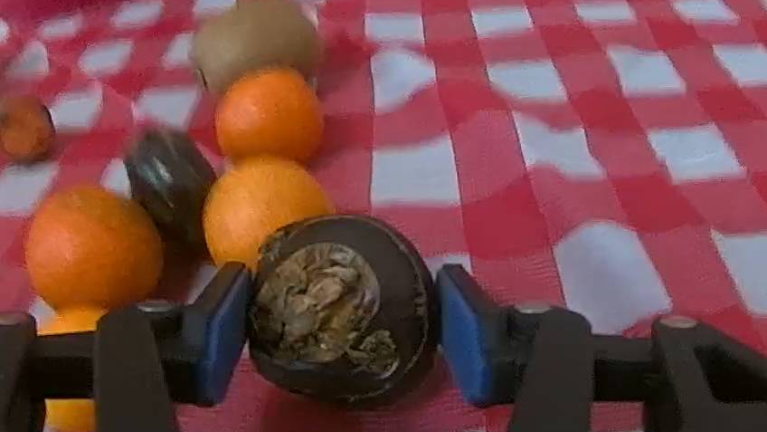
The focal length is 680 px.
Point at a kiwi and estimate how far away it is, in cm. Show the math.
Location: (263, 33)
Edge pixels: (191, 56), (316, 29)
Size in pixels = sqrt((316 - 191)^2 + (56 - 29)^2) = 128 px
Physical size: about 5.4 cm
Distance = focal length * physical size / size in pixels = 680 * 5.4 / 128 = 28.7 cm
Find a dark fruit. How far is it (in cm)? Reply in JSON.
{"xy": [344, 306], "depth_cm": 12.1}
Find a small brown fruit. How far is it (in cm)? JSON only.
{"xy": [23, 130], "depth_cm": 26.5}
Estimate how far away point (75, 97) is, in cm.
32.4
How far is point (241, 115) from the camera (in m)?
0.232
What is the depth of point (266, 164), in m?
0.186
